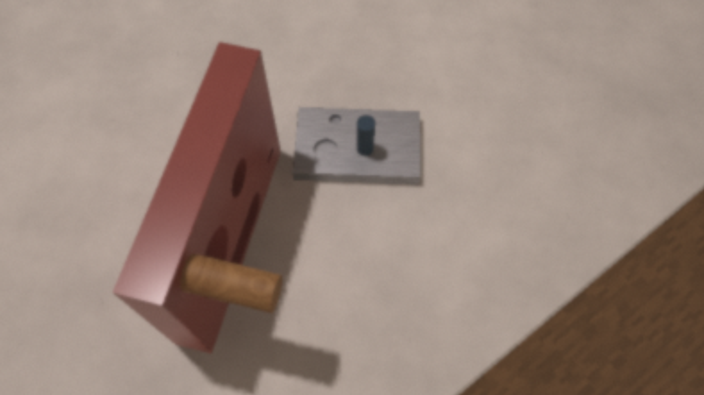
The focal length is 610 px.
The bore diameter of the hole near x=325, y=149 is 1.8 cm.
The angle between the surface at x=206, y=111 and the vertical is 90 deg.
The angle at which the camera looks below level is 64 deg.
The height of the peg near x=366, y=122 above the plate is 3.5 cm.
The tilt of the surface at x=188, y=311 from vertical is 0 deg.
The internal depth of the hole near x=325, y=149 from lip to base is 0.4 cm.
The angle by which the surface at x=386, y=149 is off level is 0 deg.
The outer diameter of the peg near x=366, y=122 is 1.3 cm.
